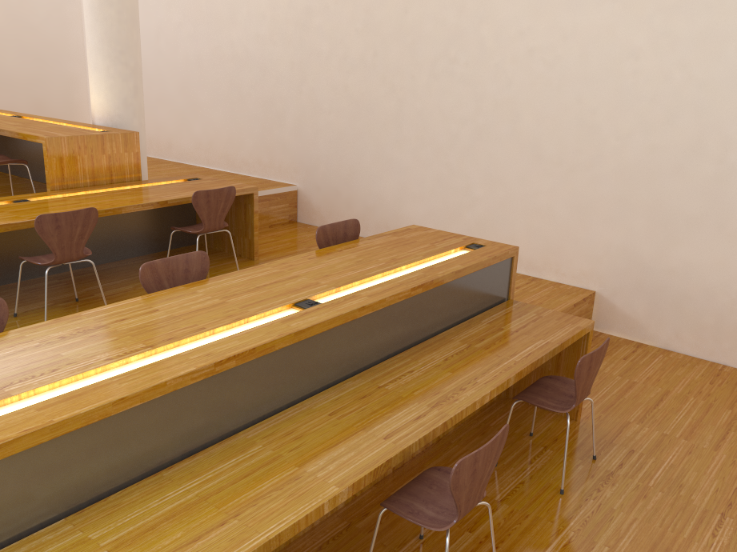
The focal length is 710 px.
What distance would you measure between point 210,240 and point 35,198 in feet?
5.02

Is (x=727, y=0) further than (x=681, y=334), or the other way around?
(x=681, y=334)

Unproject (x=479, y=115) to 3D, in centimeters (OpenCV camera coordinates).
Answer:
(90, -129, 571)

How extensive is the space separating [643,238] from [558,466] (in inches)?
86.7

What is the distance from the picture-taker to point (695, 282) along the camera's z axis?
4.92m

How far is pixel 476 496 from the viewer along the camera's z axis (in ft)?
8.29

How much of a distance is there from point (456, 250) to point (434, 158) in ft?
7.15

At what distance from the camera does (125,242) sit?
5672 millimetres

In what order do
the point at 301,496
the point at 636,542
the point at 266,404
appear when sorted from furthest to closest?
the point at 636,542, the point at 266,404, the point at 301,496

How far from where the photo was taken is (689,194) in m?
4.83

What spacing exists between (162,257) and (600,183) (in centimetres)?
348

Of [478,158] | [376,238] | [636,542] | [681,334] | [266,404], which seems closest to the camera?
[266,404]

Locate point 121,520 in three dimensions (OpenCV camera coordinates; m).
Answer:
(-0.73, 0.72, 2.09)

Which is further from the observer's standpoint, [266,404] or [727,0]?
[727,0]

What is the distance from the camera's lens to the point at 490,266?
3934 mm

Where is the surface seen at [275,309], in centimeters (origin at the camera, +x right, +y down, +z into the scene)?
(-39, 14, 297)

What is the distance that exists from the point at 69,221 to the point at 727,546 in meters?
3.79

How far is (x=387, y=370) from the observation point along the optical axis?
3.16 metres

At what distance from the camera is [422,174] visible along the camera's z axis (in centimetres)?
617

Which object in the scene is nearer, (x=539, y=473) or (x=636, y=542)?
(x=636, y=542)

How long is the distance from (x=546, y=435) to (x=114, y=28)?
15.0 feet

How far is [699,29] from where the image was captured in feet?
15.0

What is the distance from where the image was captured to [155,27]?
7997 millimetres
